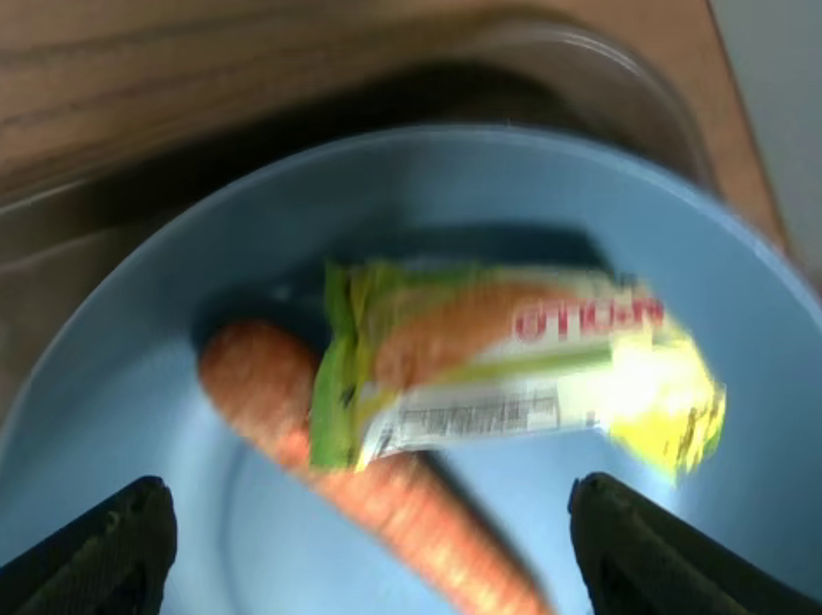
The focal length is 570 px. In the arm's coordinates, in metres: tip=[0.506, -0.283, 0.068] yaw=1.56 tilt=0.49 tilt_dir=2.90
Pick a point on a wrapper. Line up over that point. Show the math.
Wrapper: pixel (481, 350)
Where the gripper would land: (345, 456)
Gap right in the image ≈ 0.028 m
Gap up in the image ≈ 0.024 m
Image right, in the arm's axes = (cos(yaw), sin(yaw)) = (cos(1.56), sin(1.56)) = (0.011, 1.000)
Image up, in the arm's axes = (-sin(yaw), cos(yaw)) = (-1.000, 0.011)
Move = gap right × image right + gap up × image up = 0.028 × (0.011, 1.000) + 0.024 × (-1.000, 0.011) = (-0.024, 0.028) m
New position = tip + move = (0.506, -0.283) + (-0.024, 0.028) = (0.482, -0.255) m
Length of the move = √((-0.024)² + 0.028²) = 0.037 m
Lined up before the move (within 0.02 m)? 0.037 ≥ 0.02, so no
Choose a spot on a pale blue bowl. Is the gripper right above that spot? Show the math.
Pale blue bowl: pixel (493, 193)
Where the gripper would land: (345, 456)
Gap right in the image ≈ 0.035 m
Gap up in the image ≈ 0.062 m
Image right, in the arm's axes = (cos(yaw), sin(yaw)) = (cos(1.56), sin(1.56)) = (0.011, 1.000)
Image up, in the arm's axes = (-sin(yaw), cos(yaw)) = (-1.000, 0.011)
Move = gap right × image right + gap up × image up = 0.035 × (0.011, 1.000) + 0.062 × (-1.000, 0.011) = (-0.062, 0.036) m
New position = tip + move = (0.506, -0.283) + (-0.062, 0.036) = (0.444, -0.247) m
Length of the move = √((-0.062)² + 0.036²) = 0.072 m
Lined up (within 0.02 m)? 0.072 ≥ 0.02, so no
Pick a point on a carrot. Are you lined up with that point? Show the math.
Carrot: pixel (257, 368)
Where the gripper would land: (345, 456)
Gap right in the image ≈ -0.020 m
Gap up in the image ≈ 0.019 m
Image right, in the arm's axes = (cos(yaw), sin(yaw)) = (cos(1.56), sin(1.56)) = (0.011, 1.000)
Image up, in the arm's axes = (-sin(yaw), cos(yaw)) = (-1.000, 0.011)
Move = gap right × image right + gap up × image up = -0.020 × (0.011, 1.000) + 0.019 × (-1.000, 0.011) = (-0.019, -0.020) m
New position = tip + move = (0.506, -0.283) + (-0.019, -0.020) = (0.487, -0.303) m
Length of the move = √((-0.019)² + (-0.020)²) = 0.028 m
Lined up (within 0.02 m)? 0.028 ≥ 0.02, so no
